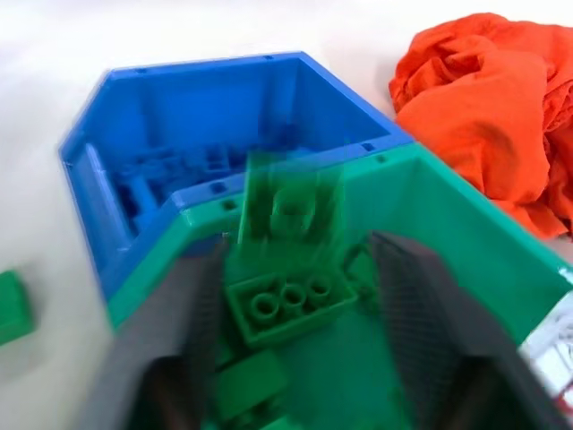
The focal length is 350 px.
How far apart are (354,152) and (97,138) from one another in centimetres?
14.7

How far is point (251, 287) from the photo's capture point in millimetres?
165

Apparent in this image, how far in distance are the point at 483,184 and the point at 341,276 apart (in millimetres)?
152

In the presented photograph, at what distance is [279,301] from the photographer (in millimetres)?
162

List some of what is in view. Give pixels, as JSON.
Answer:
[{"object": "blurred green block", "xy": [286, 202]}]

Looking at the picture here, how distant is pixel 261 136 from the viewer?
266 millimetres

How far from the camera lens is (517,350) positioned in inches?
2.37

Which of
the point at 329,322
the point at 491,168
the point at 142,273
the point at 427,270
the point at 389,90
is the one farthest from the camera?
the point at 389,90

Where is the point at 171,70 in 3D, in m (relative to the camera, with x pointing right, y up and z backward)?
(-0.066, 0.086, -0.210)

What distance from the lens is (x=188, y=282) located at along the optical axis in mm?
71

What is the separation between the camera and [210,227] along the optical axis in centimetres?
13.1

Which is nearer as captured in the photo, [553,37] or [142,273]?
[142,273]

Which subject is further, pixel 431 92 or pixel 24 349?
pixel 431 92

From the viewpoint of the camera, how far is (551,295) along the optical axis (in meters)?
0.147

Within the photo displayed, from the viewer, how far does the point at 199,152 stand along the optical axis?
24.6 centimetres

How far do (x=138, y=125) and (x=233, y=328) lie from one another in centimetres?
13.9

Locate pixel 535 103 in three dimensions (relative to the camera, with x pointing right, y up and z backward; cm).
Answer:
(17.7, 7.8, -24.5)

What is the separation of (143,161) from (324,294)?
0.146 m
